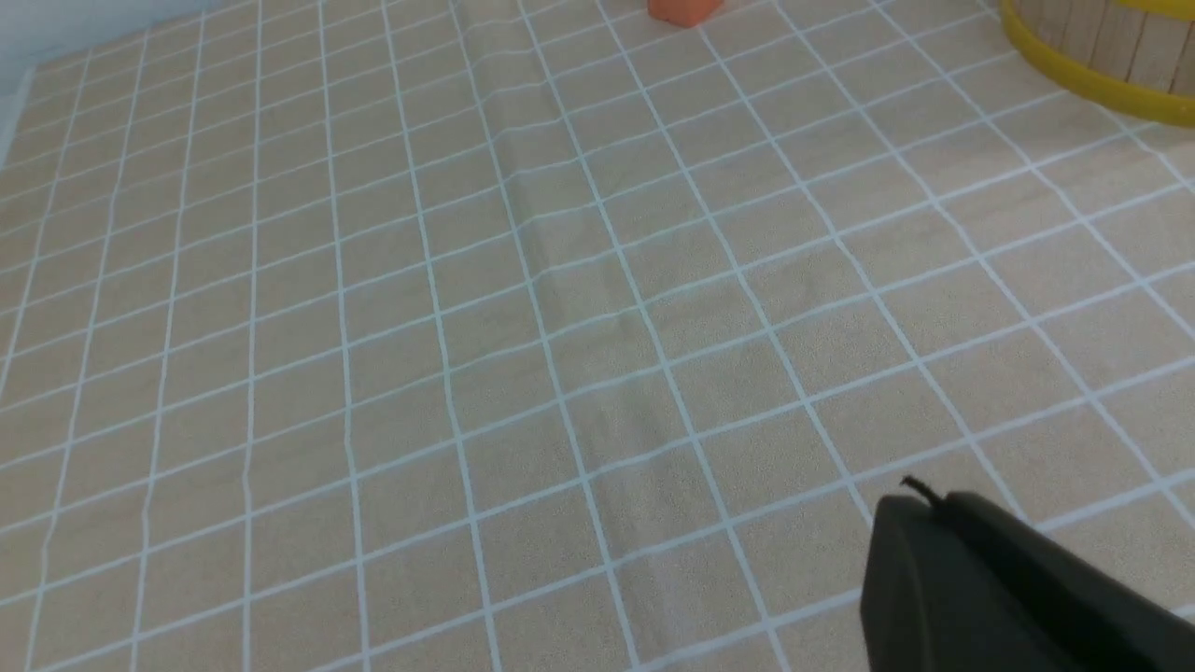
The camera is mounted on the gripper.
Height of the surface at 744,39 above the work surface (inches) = 0.0
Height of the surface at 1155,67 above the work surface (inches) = 1.0
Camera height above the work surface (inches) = 11.5
